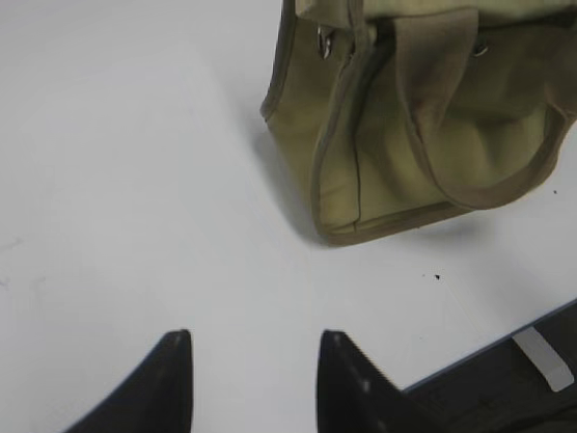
**Question:** Quick one: fingertip distance to the bag at <380, 135>? Reply in plain English.
**Answer:** The fingertips are 28.0 centimetres from the bag at <380, 135>.

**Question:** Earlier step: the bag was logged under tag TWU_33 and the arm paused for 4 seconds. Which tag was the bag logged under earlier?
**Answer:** The bag was logged under tag TWU_33.

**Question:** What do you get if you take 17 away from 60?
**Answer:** 43

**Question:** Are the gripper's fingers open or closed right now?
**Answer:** The gripper is open, with a clear gap between its fingers.

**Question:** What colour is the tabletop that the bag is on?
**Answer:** White

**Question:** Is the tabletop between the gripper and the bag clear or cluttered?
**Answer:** Mostly clear

